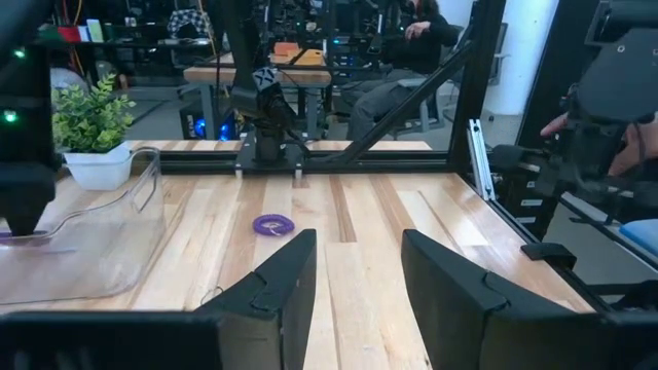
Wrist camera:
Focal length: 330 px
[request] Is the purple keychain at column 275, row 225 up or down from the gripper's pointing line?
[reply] Down.
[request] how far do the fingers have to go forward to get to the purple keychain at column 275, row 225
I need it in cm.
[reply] 32.5 centimeters.
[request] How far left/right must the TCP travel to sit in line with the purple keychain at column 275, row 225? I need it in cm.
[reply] Left: 9.0 centimeters.
